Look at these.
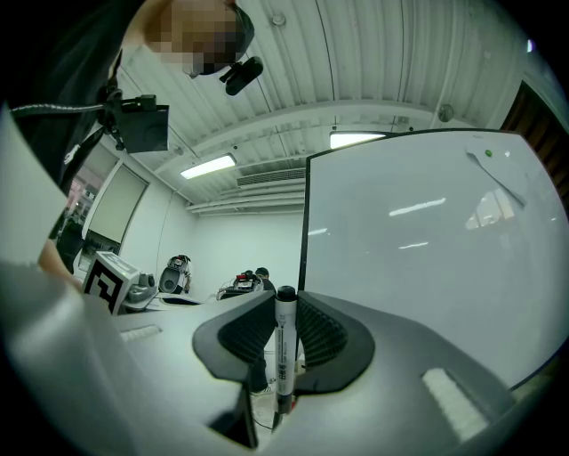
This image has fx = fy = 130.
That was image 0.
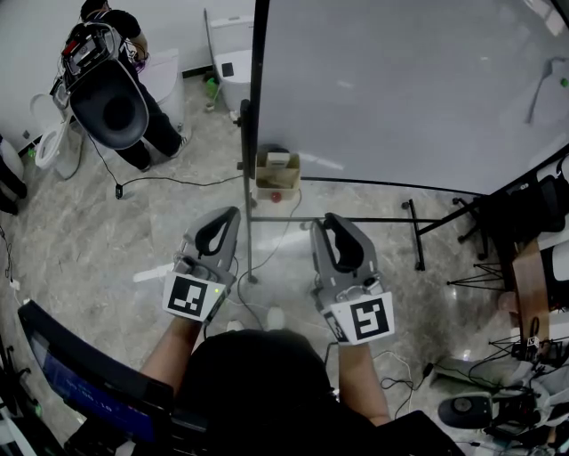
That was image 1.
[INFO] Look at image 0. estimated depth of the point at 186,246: 3.3 m.
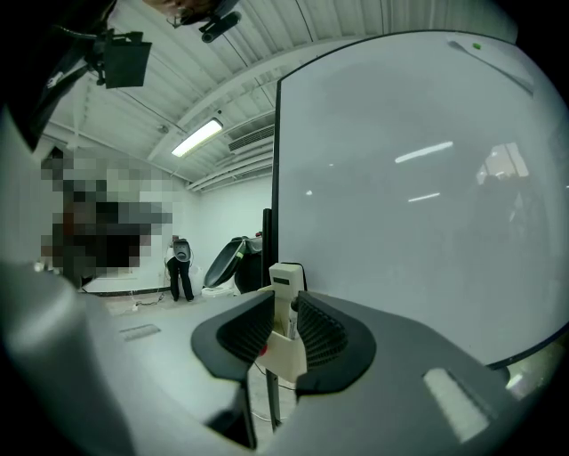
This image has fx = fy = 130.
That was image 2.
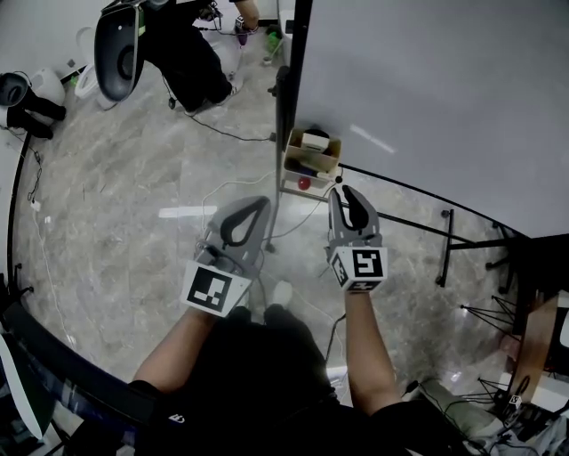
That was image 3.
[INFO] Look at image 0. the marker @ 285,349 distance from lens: 0.1 m.
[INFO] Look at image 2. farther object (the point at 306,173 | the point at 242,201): The point at 242,201.
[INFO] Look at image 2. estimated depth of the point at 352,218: 0.2 m.
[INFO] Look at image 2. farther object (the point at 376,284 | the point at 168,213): The point at 168,213.
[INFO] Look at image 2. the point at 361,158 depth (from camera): 0.2 m.
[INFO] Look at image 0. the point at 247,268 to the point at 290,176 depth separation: 0.6 m.
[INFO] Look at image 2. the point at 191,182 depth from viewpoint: 3.3 m.
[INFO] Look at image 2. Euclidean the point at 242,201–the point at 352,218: 3.0 m.
